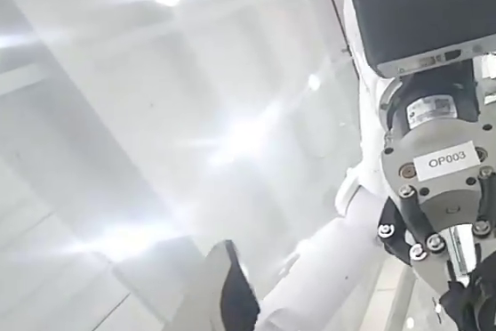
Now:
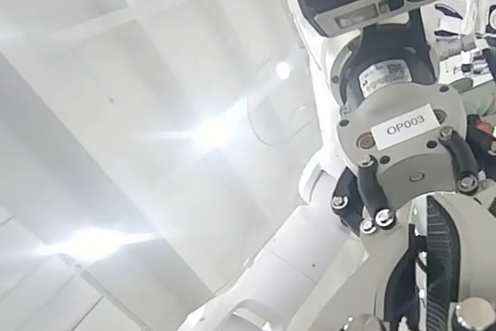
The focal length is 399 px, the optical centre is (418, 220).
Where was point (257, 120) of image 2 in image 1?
[286, 129]
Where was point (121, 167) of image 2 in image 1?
[156, 170]
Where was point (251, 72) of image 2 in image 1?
[283, 83]
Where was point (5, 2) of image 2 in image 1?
[63, 11]
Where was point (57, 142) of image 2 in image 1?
[100, 144]
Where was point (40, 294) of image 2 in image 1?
[73, 287]
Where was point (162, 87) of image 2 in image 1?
[199, 95]
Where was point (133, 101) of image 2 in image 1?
[172, 108]
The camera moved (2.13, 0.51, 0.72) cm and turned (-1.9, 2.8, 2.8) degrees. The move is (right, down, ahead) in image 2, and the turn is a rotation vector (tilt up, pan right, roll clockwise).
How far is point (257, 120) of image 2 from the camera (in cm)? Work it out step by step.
In image 1: (286, 129)
Lens distortion: small
With the camera's turn undone = (286, 129) rotated by (1.9, -2.8, -2.8) degrees = (258, 120)
Disparity in x = 258 - 257 = 1 px, too small to triangulate
Estimated depth: about 521.3 cm
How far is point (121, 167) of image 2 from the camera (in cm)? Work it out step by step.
In image 1: (156, 170)
Lens distortion: small
With the camera's turn undone = (156, 170) rotated by (1.9, -2.8, -2.8) degrees = (123, 168)
Disparity in x = 123 - 121 = 2 px, too small to triangulate
Estimated depth: about 388.3 cm
